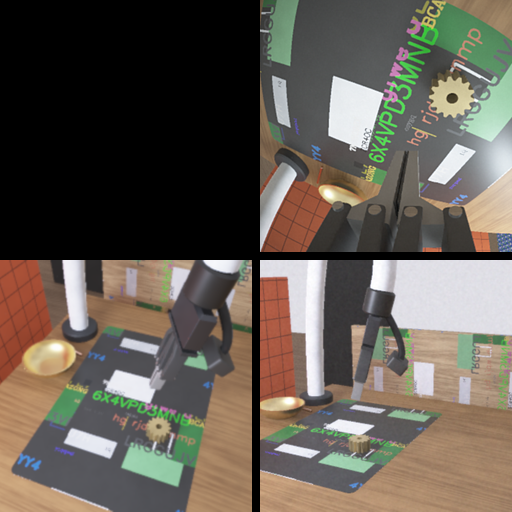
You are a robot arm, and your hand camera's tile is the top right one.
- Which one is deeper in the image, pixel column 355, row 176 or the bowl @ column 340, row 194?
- The bowl @ column 340, row 194
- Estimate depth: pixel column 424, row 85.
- Around 16.2 cm
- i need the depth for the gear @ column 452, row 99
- Around 14.8 cm
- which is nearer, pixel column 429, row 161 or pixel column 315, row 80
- Pixel column 315, row 80
